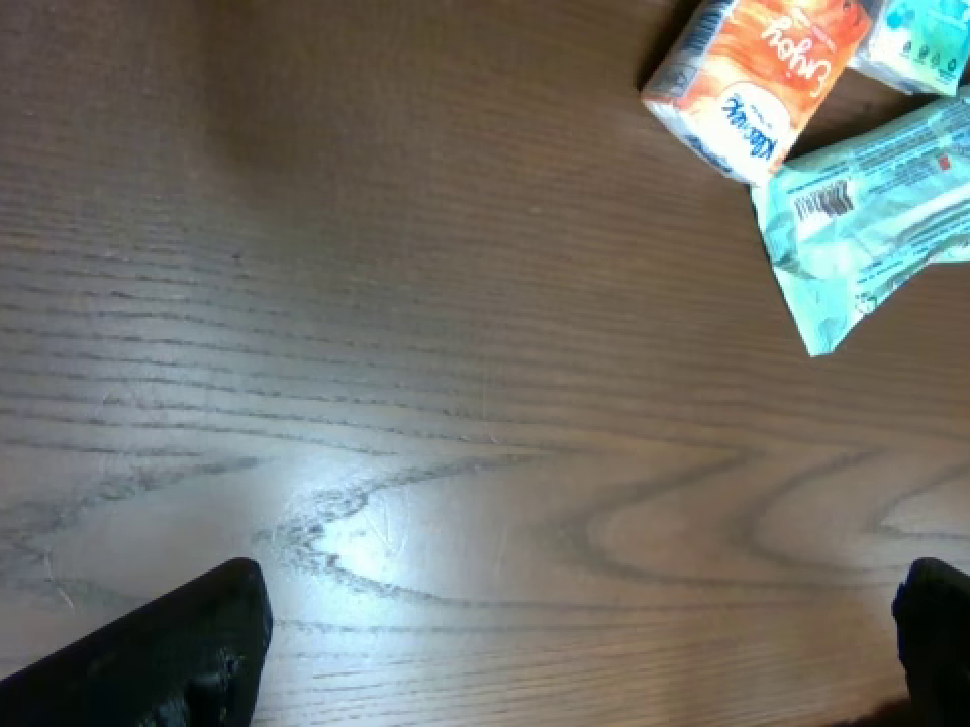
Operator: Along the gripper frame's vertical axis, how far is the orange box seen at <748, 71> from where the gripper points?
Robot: Up 0.064 m
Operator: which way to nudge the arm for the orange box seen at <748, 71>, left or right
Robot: Right
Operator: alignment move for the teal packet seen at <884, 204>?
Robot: Right 0.123 m / up 0.015 m
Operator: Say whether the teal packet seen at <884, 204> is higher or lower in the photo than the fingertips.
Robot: Higher
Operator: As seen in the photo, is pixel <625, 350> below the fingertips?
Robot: No
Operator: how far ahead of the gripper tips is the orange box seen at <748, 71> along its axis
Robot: 0.168 m
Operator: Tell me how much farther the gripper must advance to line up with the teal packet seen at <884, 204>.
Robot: 0.192 m
